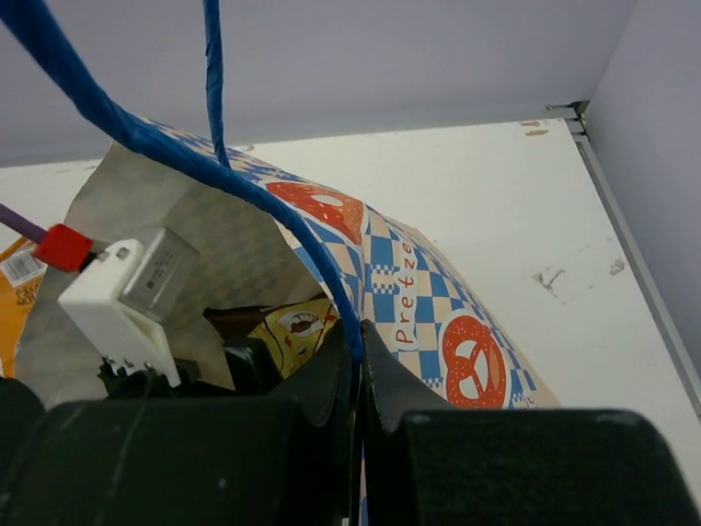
- What is the direct line distance between the point at x=516, y=158 and the point at x=369, y=333 (m)?
- 0.517 meters
- i need the depth for the point at x=516, y=158
In m, please.
- 0.571 meters
- If you stretched a string from the point at x=194, y=468 straight to the point at x=642, y=260, how long would it be (m)?
- 0.578 meters
- Could you figure out which of the point at x=642, y=260 and the point at x=194, y=468 is farther away?
- the point at x=642, y=260
- Which has the lower depth value, the point at x=369, y=333 or the point at x=463, y=39?
- the point at x=369, y=333
- Estimate how far from the lens the point at x=636, y=39 is. In m, please.
- 0.519 meters
